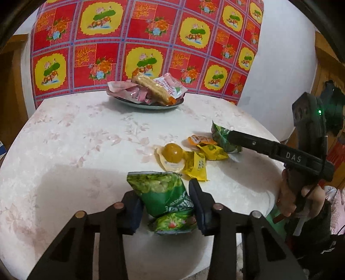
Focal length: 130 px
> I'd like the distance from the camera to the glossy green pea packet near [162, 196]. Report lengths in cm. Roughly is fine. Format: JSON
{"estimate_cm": 9}
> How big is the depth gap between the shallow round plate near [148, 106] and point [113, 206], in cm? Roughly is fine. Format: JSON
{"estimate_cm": 16}
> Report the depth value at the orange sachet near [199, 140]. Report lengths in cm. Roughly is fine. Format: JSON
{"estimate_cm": 19}
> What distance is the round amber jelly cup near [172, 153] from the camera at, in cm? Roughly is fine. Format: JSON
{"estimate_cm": 15}
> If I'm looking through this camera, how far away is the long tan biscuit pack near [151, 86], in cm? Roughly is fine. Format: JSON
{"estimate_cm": 23}
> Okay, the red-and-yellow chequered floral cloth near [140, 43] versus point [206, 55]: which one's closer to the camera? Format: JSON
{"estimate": "red-and-yellow chequered floral cloth near [140, 43]"}
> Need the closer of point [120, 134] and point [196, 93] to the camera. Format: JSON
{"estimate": "point [120, 134]"}
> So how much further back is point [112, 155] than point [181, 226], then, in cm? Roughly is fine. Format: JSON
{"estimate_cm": 7}
